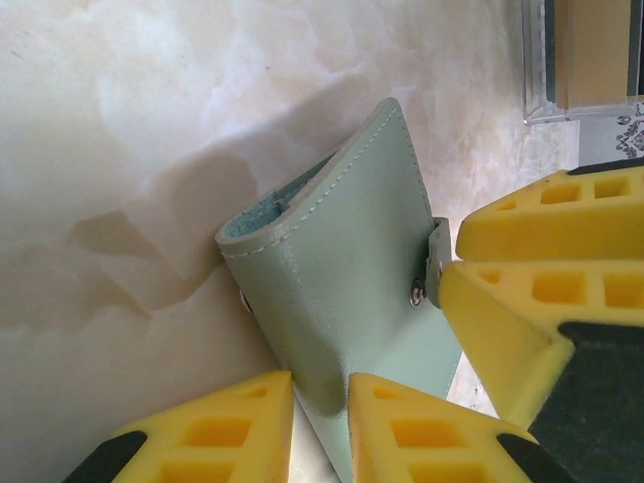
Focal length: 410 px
<question>How far is the tan credit card at [592, 44] from me, looking through this camera? Reply in plain English.</question>
<answer>Roughly 25.4 centimetres from the viewpoint.</answer>
<question>Depth of the point at [484, 365] from the viewer? Reply in plain English.</question>
<answer>Looks like 9.8 centimetres.</answer>
<question>Tell me if the point at [86, 304] is beyond 20 centimetres from the camera. Write 1 for yes and 0 for no.</question>
<answer>0</answer>
<question>How much distance separates the camera from the point at [631, 163]? Reply in plain English.</question>
<answer>11.5 centimetres, roughly.</answer>
